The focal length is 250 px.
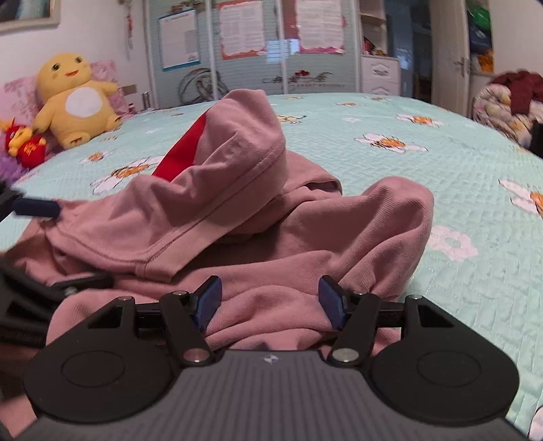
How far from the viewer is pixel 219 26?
5.974ft

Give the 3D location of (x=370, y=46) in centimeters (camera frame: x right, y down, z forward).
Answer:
(92.2, -164.6, 184.4)

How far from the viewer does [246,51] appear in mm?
1958

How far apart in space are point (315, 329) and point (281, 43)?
2.424 meters

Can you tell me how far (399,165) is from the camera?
347 millimetres

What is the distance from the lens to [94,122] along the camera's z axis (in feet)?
3.304

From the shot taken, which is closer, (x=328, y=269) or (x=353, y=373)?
(x=353, y=373)

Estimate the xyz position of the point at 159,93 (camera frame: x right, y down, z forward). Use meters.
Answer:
(-1.176, -1.333, 2.202)

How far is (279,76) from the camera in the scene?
2065 mm

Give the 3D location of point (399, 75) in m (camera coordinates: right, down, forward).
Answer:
(1.174, -1.351, 1.846)

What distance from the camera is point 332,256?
144mm

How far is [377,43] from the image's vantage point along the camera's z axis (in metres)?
1.998

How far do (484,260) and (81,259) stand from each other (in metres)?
0.310

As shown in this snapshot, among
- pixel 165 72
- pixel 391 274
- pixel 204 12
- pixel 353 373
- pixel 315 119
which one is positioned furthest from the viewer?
pixel 165 72

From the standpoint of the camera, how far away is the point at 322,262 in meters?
0.142

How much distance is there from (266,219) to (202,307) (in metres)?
0.079

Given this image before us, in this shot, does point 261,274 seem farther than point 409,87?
No

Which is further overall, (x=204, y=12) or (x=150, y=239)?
(x=204, y=12)

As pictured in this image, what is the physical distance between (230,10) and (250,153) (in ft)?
8.278

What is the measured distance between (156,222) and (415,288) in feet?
0.587

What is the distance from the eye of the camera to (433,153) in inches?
15.81

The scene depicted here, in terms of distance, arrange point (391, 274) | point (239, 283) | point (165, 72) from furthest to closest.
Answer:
point (165, 72), point (239, 283), point (391, 274)

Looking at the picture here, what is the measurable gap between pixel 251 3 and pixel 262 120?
245.9 cm
